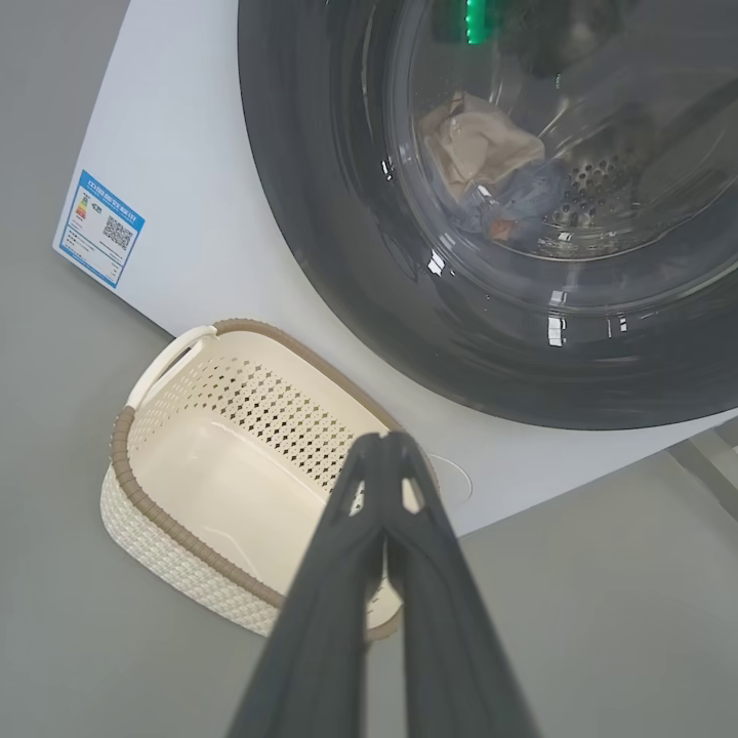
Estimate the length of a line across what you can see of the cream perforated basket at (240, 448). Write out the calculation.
True size: about 22.8 cm
Opposite edges: (159, 576), (305, 348)
Apparent size = sqrt((305 - 159)^2 + (576 - 348)^2) = 271 px
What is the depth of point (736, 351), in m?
0.351
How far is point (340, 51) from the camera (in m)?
0.314
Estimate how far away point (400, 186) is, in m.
0.376
